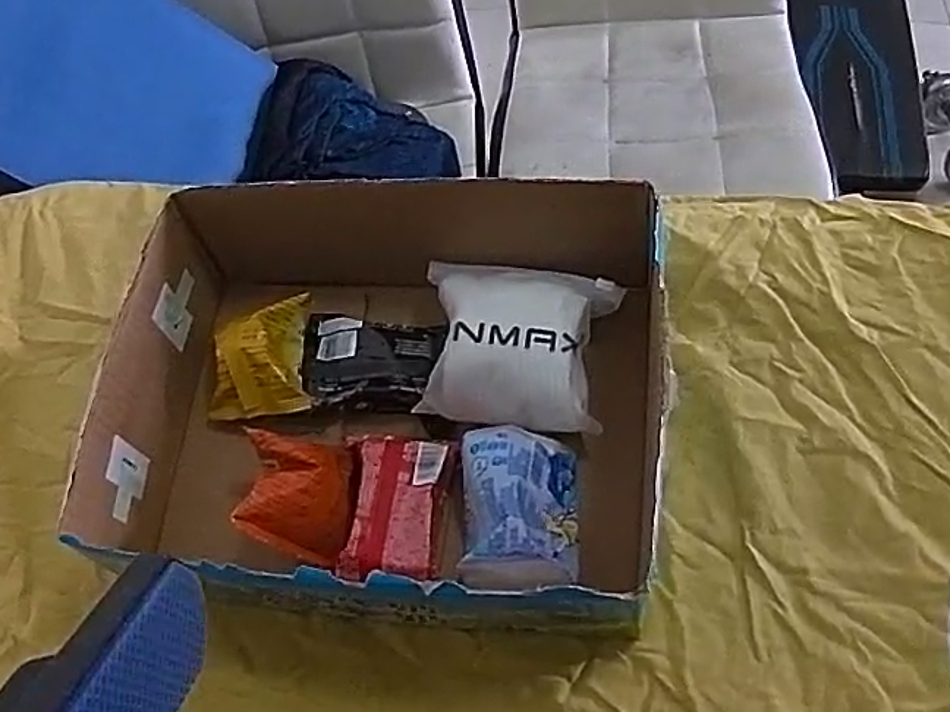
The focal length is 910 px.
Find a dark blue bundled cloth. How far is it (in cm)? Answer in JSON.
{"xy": [317, 119], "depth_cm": 104.1}
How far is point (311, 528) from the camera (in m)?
0.488
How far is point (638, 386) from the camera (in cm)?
56.0
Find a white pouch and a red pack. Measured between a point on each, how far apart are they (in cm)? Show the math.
White pouch: at (521, 324), depth ≈ 52.3 cm
Red pack: at (399, 484), depth ≈ 51.2 cm
Offset in the image plane ≈ 11.7 cm
Depth offset = 52.3 - 51.2 = 1.1 cm
Straight-line distance = √(offset in the image plane² + depth offset²) = √(11.7² + 1.1²) = 11.8 cm
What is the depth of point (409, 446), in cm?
53.0
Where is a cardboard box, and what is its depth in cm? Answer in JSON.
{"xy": [161, 476], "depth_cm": 53.9}
